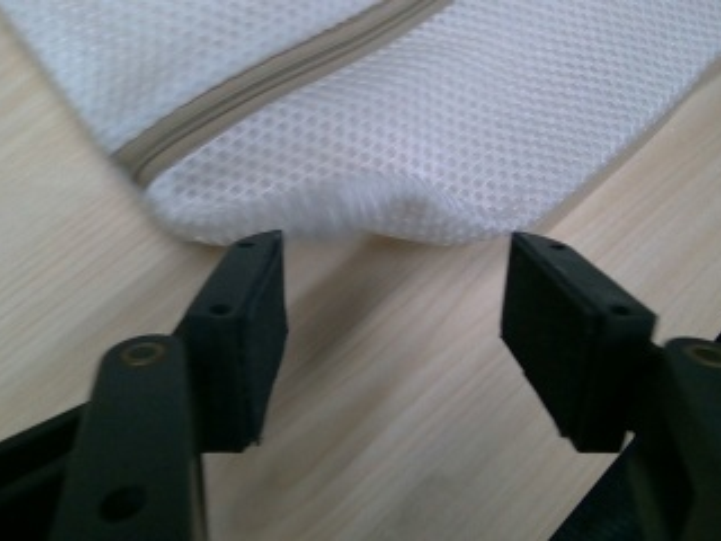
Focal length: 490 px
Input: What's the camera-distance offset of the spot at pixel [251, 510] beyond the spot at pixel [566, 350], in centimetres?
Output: roughly 5.0 cm
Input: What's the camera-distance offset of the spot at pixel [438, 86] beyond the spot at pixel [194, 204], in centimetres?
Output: roughly 2.1 cm
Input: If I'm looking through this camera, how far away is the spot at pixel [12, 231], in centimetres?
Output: roughly 12.9 cm
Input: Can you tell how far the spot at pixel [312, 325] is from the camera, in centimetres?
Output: roughly 14.2 cm
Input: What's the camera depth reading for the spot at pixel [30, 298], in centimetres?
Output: roughly 12.8 cm
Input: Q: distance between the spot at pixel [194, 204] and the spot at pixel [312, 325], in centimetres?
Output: roughly 4.8 cm
